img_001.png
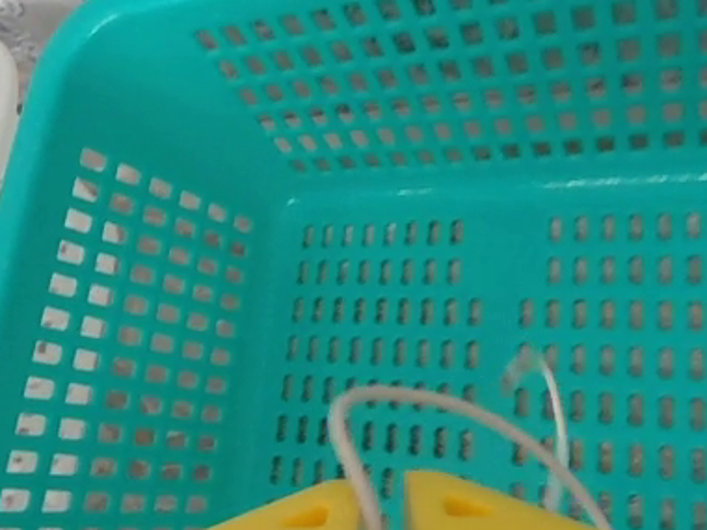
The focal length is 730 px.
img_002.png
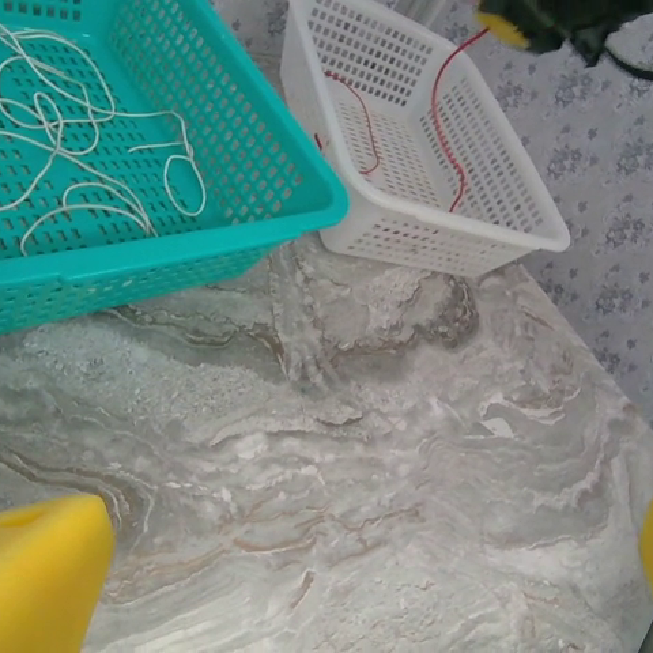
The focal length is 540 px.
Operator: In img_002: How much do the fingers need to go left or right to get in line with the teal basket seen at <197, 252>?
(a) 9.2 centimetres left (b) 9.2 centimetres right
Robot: (a) 9.2 centimetres left
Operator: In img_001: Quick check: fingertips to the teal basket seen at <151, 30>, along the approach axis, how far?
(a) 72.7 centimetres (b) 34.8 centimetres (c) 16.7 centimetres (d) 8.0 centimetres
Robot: (c) 16.7 centimetres
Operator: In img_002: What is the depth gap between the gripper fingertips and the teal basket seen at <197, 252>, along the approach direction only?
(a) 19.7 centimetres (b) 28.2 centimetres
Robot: (a) 19.7 centimetres
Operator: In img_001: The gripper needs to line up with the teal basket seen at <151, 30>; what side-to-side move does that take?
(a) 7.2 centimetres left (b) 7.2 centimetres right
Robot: (a) 7.2 centimetres left
